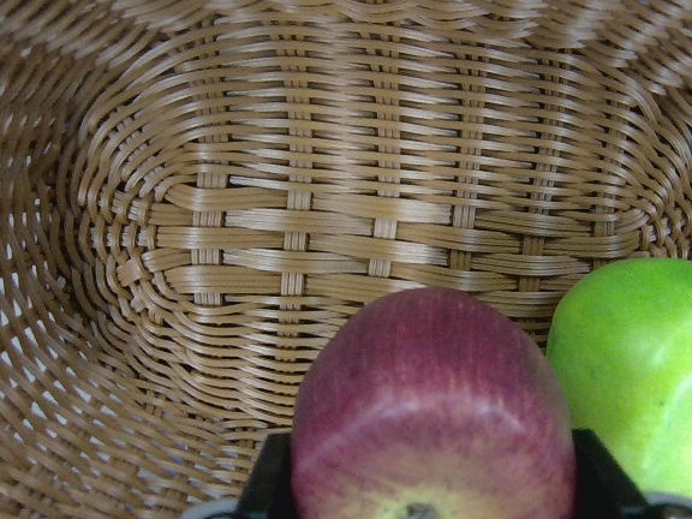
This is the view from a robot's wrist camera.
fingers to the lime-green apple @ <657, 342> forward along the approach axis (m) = 0.017
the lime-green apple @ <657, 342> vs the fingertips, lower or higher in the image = higher
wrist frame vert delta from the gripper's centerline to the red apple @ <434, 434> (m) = 0.021 up
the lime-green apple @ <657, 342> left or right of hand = right
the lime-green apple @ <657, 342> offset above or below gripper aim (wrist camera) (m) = 0.028 up
